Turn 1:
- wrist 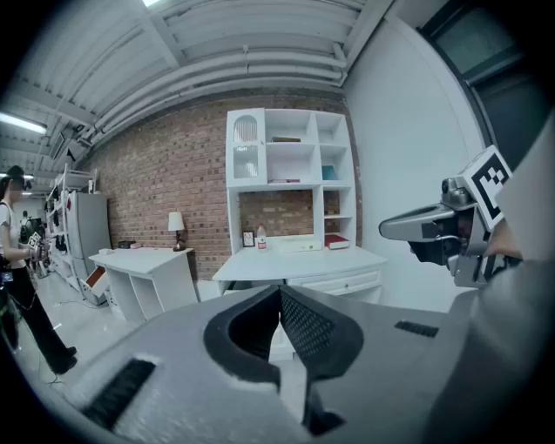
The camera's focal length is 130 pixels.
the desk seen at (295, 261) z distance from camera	80.1 centimetres
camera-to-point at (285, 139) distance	92.3 centimetres
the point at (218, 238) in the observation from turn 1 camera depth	125.5 centimetres
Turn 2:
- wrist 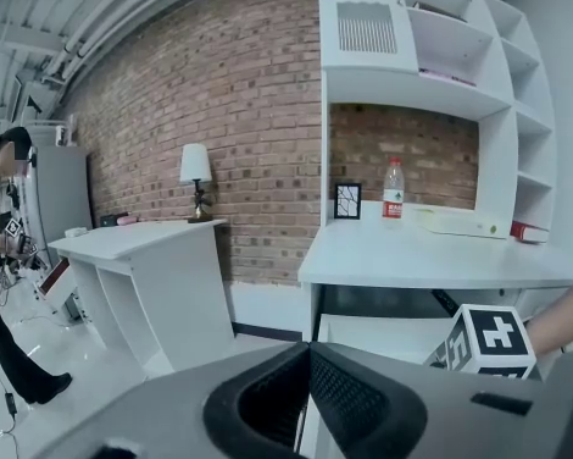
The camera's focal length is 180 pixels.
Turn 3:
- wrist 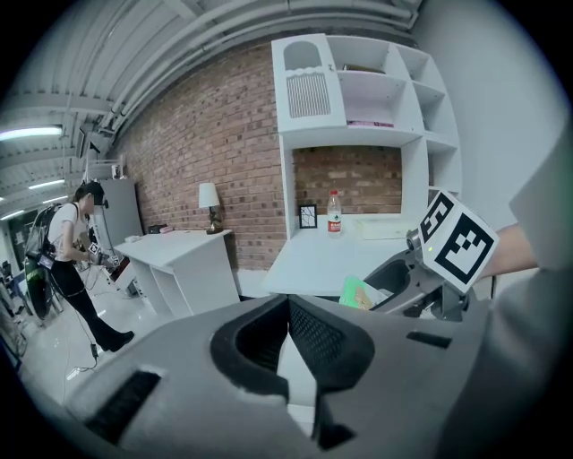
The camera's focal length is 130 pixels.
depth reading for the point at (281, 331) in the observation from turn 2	103.7 centimetres
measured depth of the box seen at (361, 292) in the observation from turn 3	18.2 centimetres
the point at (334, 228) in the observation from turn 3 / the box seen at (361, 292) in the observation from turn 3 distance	46.0 centimetres
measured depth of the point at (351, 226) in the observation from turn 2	58.7 centimetres
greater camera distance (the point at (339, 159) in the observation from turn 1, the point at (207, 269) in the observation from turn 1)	the point at (207, 269) in the observation from turn 1
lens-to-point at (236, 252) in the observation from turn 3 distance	113.7 centimetres
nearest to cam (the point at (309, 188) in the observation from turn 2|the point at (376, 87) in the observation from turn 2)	the point at (376, 87) in the observation from turn 2
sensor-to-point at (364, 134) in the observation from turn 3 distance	53.6 centimetres
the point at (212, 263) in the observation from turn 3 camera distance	85.8 centimetres
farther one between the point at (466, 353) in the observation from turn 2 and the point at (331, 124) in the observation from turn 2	the point at (331, 124) in the observation from turn 2
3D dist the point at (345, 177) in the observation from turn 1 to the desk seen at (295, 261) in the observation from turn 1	84.4 centimetres
